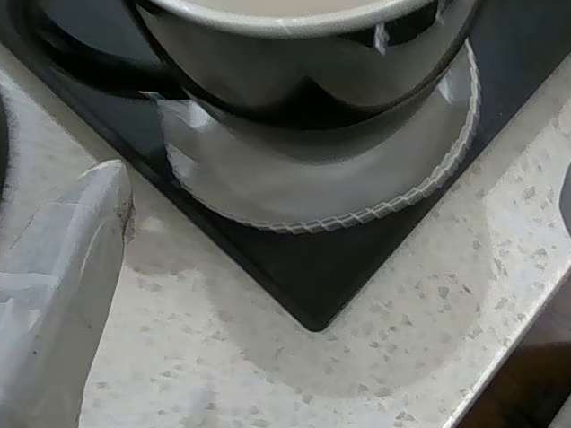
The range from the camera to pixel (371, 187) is 7.3 inches.
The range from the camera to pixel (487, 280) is 7.3 inches.
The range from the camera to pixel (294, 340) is 7.4 inches.
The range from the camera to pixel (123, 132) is 8.4 inches.
